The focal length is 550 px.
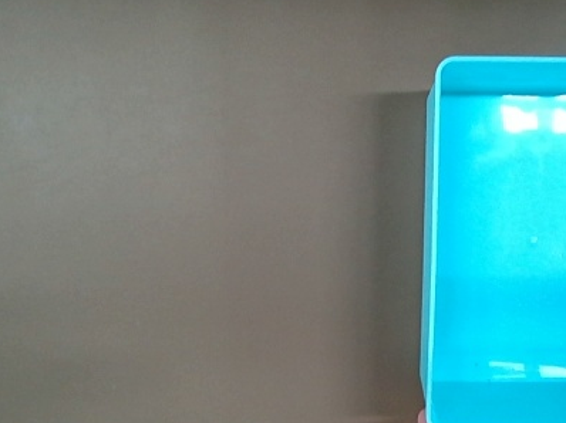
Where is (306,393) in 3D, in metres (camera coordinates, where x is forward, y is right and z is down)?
(0.565, 0.025, 0.192)

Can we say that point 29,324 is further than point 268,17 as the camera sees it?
Yes

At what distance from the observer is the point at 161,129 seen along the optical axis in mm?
566

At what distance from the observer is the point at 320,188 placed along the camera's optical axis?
554mm

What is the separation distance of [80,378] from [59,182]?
0.673 feet

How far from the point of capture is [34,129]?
57.8 centimetres

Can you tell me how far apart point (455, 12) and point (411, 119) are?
111 mm

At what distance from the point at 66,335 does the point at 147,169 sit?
7.66 inches

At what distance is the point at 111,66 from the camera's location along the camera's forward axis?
0.567 m

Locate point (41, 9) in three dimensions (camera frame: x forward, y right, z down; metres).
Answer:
(0.571, -0.231, -0.194)

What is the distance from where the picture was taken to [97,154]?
0.573 m

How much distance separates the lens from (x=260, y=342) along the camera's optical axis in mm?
567

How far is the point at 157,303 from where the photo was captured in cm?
57.5

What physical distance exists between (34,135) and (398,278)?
1.285 ft

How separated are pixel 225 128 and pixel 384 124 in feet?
0.516

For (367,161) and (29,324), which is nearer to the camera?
(367,161)

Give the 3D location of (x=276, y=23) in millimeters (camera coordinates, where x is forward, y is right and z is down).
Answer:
(550, -5, -181)

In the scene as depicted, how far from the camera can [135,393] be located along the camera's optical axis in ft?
1.910

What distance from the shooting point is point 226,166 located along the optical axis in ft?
1.842

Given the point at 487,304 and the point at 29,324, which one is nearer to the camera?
the point at 487,304

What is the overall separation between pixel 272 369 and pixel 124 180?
0.801 ft
